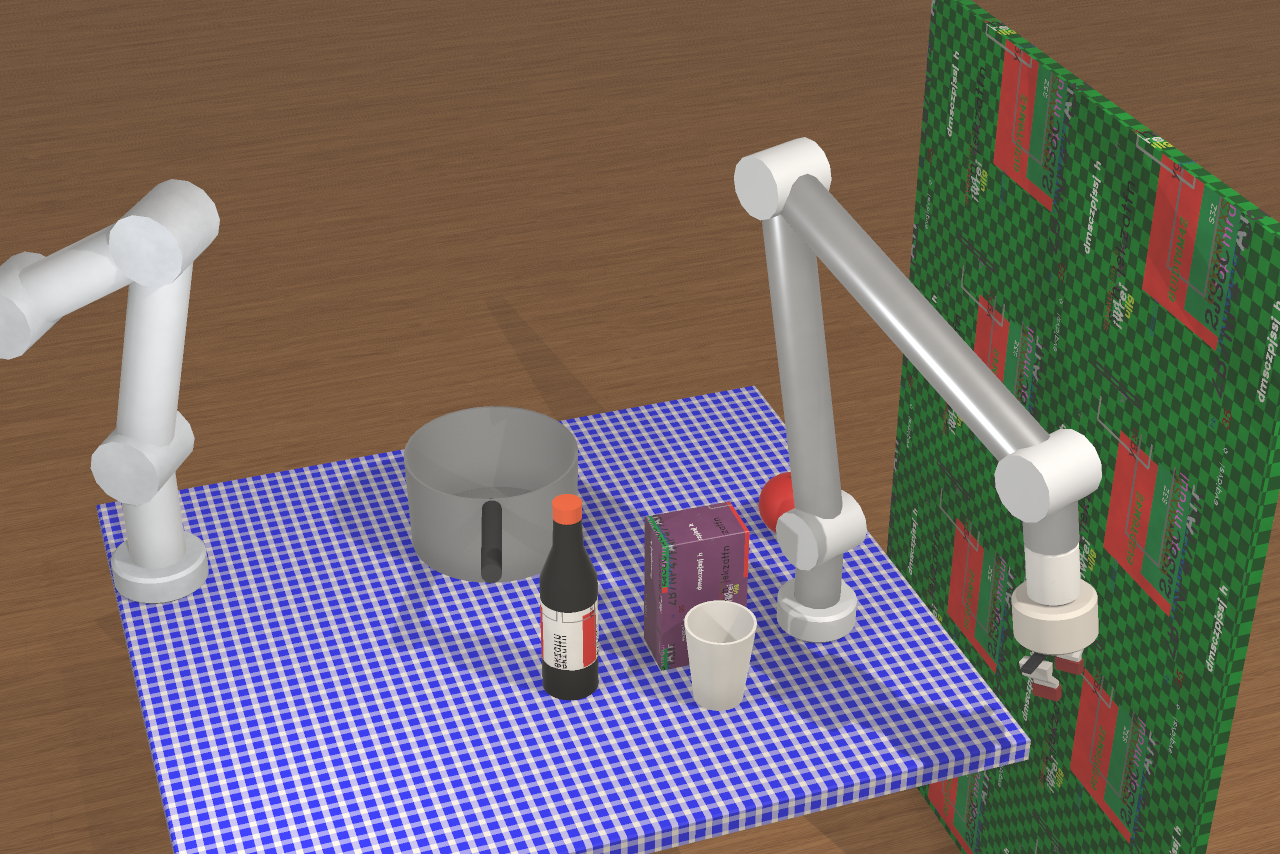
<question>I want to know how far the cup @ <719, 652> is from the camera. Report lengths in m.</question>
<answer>Roughly 2.08 meters.</answer>
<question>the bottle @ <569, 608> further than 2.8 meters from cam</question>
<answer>no</answer>
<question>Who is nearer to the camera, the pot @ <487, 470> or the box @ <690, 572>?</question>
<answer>the box</answer>
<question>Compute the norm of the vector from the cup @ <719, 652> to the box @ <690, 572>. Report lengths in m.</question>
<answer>I get 0.10 meters.</answer>
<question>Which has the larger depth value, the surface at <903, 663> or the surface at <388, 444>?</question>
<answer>The surface at <388, 444>, by depth.</answer>
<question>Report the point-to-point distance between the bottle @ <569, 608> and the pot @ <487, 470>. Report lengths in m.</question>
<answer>About 0.42 meters apart.</answer>
